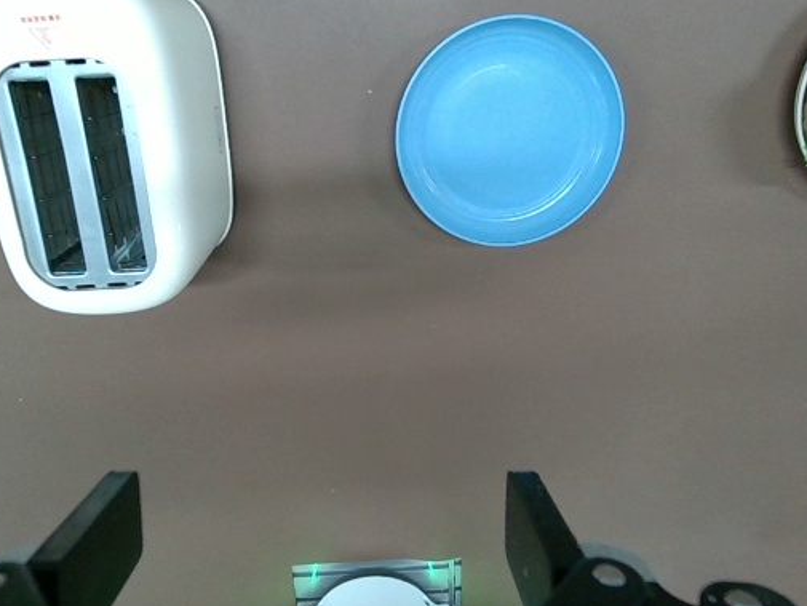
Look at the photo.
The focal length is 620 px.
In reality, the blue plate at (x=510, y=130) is 20 cm wide.
